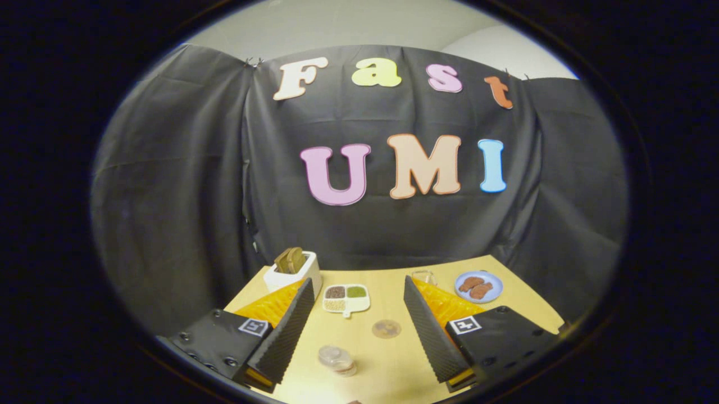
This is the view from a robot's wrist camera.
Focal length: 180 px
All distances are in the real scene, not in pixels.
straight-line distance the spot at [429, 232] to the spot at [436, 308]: 79.4 cm
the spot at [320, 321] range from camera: 44.0 cm
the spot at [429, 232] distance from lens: 83.5 cm
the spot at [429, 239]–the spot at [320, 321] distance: 64.0 cm
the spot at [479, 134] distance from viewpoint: 72.7 cm
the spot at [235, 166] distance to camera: 70.7 cm
